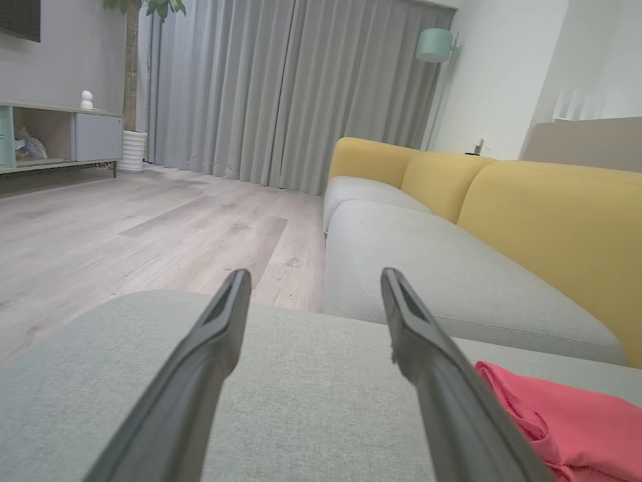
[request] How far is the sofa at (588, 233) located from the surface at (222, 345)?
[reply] Estimated: 1.05 m.
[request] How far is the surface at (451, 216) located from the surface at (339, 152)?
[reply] Estimated: 1.39 m.
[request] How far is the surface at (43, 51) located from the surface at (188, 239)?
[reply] Estimated: 1.76 m.
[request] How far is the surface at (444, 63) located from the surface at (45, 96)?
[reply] Estimated: 3.41 m.
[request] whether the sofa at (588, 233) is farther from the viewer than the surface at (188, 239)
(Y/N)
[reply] N.
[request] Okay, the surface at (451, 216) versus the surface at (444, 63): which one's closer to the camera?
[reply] Should be the surface at (451, 216).
